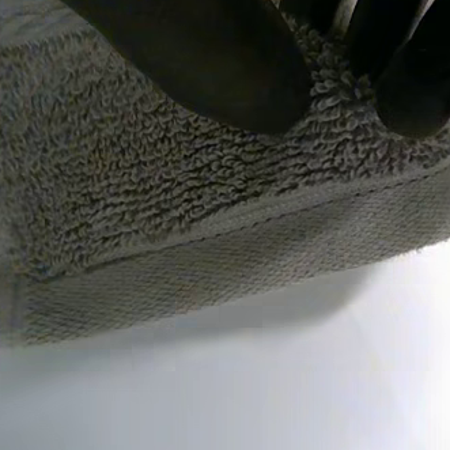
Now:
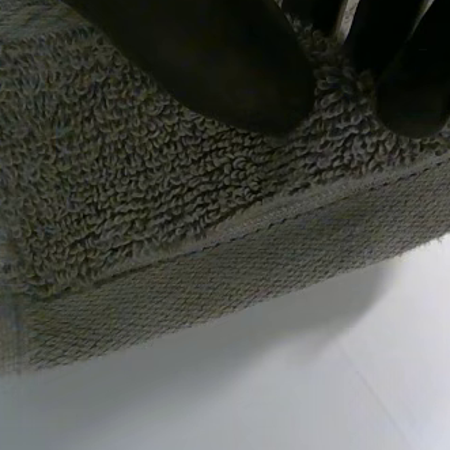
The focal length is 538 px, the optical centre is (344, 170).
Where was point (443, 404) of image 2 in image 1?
out of view
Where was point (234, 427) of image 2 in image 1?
[294, 449]
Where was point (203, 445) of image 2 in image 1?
out of view
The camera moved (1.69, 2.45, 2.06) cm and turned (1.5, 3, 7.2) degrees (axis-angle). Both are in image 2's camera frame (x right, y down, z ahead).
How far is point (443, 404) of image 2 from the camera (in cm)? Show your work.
Same point in image 1: out of view, so can't triangulate
Depth by eye ≈ 19.9 cm
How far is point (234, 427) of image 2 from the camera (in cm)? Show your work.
Same point in image 1: (294, 449)
Lens distortion: small
Without the rotation = (294, 449) rotated by (-1.5, -3, -7.2) degrees = (302, 474)
Disparity in x = 302 - 234 = 68 px
Pixels from centre = 302 - 344 = -42 px
Depth = (focal length × move right - pixels from centre × move ahead) / disparity = (538 × 1.69 - (-42) × 2.06) / 68 = (909.22 - (-86.52)) / 68 = 995.74 / 68 = 14.6 cm
